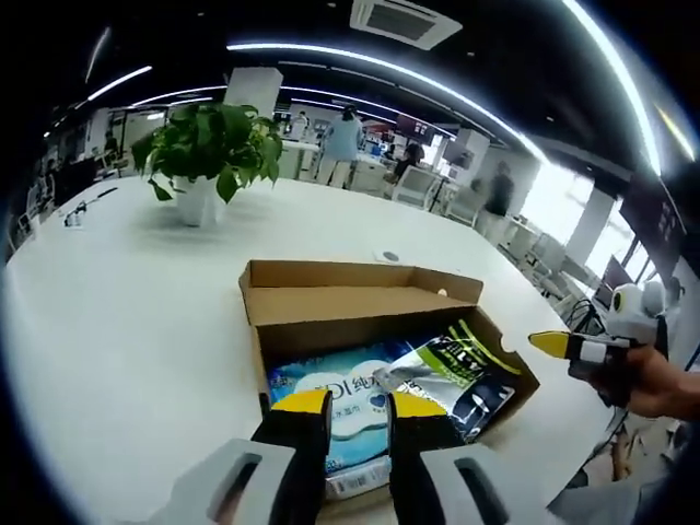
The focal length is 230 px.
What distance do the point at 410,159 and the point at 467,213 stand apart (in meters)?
1.128

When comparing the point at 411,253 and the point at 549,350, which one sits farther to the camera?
the point at 411,253

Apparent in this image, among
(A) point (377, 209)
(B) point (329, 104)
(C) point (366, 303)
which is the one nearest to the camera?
(C) point (366, 303)

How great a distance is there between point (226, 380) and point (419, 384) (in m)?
0.205

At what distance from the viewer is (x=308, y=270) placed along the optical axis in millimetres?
338

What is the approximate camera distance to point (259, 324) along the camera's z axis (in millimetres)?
177

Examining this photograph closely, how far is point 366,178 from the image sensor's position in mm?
2791

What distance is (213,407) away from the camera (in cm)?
17.6

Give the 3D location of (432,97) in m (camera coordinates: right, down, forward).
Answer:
(1.509, -3.937, 3.468)

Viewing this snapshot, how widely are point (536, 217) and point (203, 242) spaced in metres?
5.195

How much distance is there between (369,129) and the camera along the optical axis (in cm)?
512.1

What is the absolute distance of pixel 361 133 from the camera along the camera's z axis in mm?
2229

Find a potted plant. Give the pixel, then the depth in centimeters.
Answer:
(208, 153), 30.3 centimeters

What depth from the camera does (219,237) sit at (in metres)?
0.413

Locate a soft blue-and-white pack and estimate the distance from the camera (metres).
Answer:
(339,388), 0.204 metres

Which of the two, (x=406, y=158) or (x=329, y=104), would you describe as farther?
(x=329, y=104)

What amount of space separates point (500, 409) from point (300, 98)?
6.756 m

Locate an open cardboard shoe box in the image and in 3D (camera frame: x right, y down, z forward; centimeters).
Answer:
(328,304), at (-3.6, 2.2, 25.7)

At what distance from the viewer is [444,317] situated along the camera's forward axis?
11.09 inches

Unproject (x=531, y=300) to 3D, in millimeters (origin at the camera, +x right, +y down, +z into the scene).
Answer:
(587, 51, 636)
